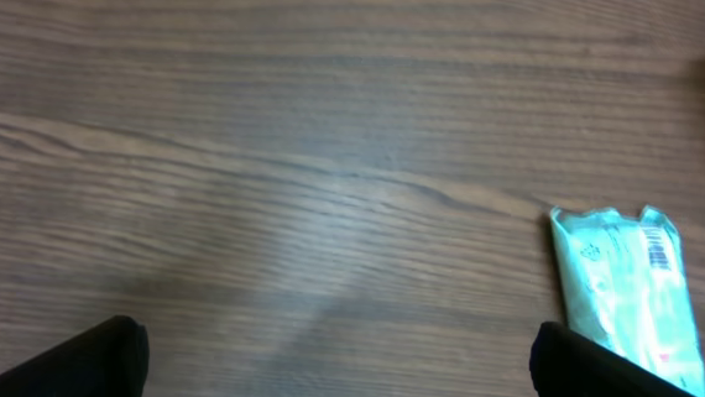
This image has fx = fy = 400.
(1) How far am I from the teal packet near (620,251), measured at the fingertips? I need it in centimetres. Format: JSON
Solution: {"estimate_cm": 20.2}
